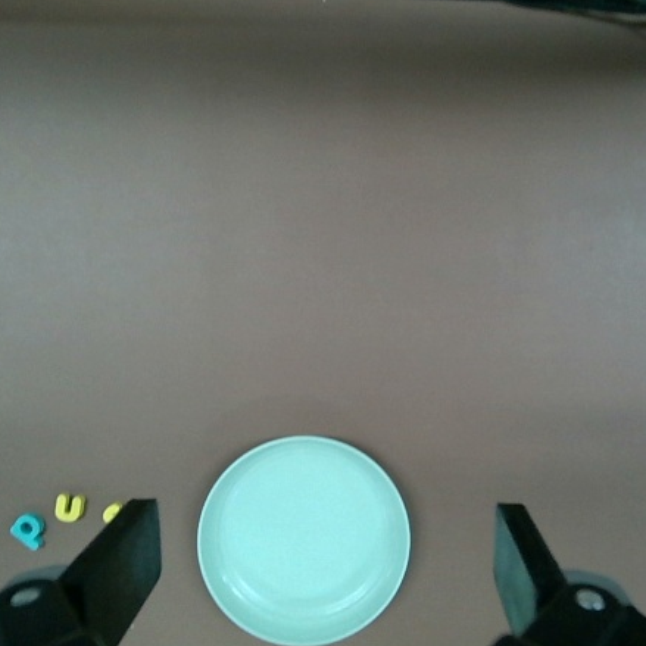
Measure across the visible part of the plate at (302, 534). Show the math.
Real span ~ 19.8 cm
Edges: (197, 541), (409, 541)
Apparent span = 409 - 197 = 212 px
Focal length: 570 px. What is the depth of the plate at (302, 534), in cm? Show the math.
Distance = focal length * real span / apparent span = 570 * 19.8 / 212 = 53.2 cm
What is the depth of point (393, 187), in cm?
55.6
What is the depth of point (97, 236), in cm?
54.5
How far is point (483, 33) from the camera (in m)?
0.56
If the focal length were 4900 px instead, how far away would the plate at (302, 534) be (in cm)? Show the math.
Distance = focal length * real span / apparent span = 4900 * 19.8 / 212 = 457.6 cm
